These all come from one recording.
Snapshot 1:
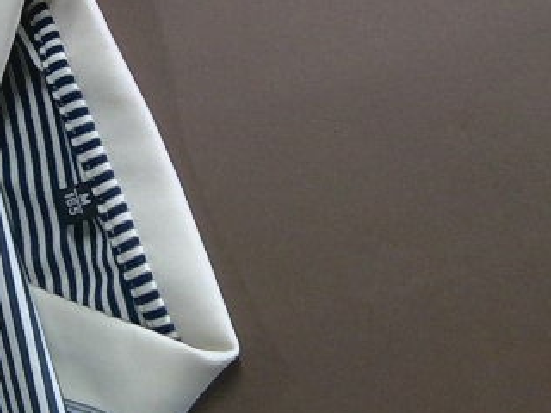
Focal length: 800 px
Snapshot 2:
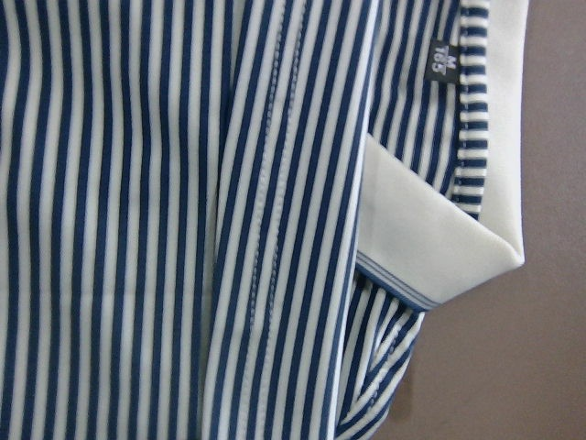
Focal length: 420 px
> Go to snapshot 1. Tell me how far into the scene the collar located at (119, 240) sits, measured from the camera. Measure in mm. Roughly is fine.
roughly 288 mm
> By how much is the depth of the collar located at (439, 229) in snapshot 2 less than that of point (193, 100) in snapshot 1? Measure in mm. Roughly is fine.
150 mm
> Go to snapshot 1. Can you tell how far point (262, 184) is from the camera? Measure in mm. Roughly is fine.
roughly 296 mm
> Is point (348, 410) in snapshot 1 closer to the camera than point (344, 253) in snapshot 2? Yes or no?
no
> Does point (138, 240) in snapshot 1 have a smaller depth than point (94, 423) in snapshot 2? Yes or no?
no
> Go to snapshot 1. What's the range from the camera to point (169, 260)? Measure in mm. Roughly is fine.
roughly 287 mm
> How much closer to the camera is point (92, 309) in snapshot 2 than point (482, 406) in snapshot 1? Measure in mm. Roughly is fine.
152 mm
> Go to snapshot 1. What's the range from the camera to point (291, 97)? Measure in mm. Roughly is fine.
roughly 295 mm
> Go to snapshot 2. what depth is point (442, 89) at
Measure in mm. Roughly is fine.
roughly 154 mm
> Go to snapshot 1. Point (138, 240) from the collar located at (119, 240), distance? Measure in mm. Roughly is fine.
roughly 7 mm
